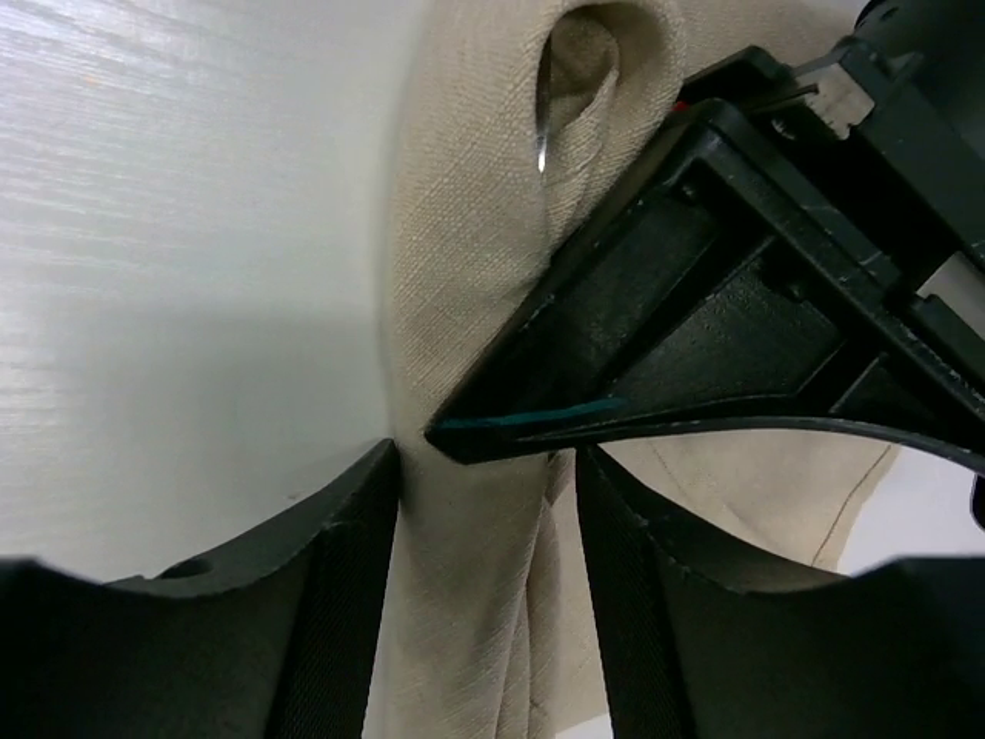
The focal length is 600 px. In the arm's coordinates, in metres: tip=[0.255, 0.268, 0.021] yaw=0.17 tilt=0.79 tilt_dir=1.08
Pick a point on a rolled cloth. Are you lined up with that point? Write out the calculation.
Rolled cloth: pixel (462, 264)
Spot straight below the gripper: (454, 437)
Offset right in the image ≈ -0.008 m
Offset up in the image ≈ 0.048 m
Image right, in the arm's axes = (cos(yaw), sin(yaw)) = (cos(0.17), sin(0.17)) = (0.986, 0.169)
Image up, in the arm's axes = (-sin(yaw), cos(yaw)) = (-0.169, 0.986)
Move = offset right × image right + offset up × image up = -0.008 × (0.986, 0.169) + 0.048 × (-0.169, 0.986) = (-0.016, 0.046) m
Goal = tip + move = (0.255, 0.268) + (-0.016, 0.046) = (0.239, 0.314) m
Distance to move = √((-0.016)² + 0.046²) = 0.049 m
Lined up (within 0.02 m)? 0.049 ≥ 0.02, so no
